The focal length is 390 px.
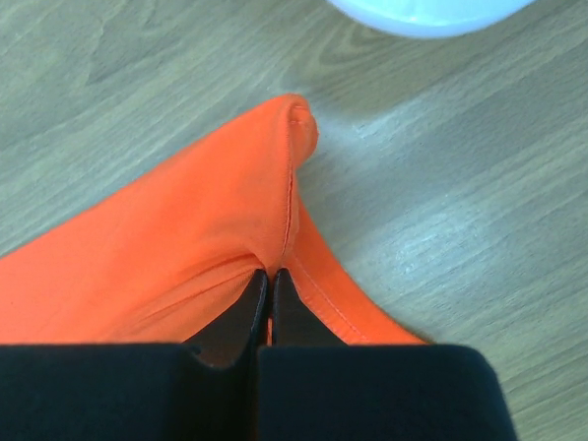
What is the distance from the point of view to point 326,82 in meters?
0.193

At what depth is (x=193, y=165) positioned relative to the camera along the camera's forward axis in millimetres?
184

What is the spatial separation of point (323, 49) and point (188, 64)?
68 mm

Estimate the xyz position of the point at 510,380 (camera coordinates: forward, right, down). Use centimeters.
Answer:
(21.3, 12.1, 8.9)

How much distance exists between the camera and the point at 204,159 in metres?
0.183

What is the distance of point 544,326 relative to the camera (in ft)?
0.683

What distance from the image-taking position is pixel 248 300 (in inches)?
4.34

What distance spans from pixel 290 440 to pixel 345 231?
6.95 inches

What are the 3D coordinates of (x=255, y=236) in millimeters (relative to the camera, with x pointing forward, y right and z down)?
(163, -16, 7)

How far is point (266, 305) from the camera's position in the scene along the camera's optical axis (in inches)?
4.31

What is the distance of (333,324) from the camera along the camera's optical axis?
0.209m

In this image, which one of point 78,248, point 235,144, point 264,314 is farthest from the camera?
point 78,248

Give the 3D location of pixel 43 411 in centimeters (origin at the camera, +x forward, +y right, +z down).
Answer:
(3.1, -2.0, 1.6)

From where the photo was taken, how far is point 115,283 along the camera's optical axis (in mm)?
196

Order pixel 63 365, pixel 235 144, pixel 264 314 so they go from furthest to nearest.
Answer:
pixel 235 144
pixel 264 314
pixel 63 365

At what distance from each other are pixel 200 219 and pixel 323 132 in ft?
0.245

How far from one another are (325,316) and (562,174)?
14.1cm

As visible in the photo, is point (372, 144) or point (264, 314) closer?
point (264, 314)

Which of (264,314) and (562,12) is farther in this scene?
(562,12)

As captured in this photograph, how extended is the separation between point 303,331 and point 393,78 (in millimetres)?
149

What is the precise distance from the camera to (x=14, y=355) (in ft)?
0.111

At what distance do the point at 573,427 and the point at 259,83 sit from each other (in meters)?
0.256

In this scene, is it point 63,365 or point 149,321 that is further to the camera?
point 149,321
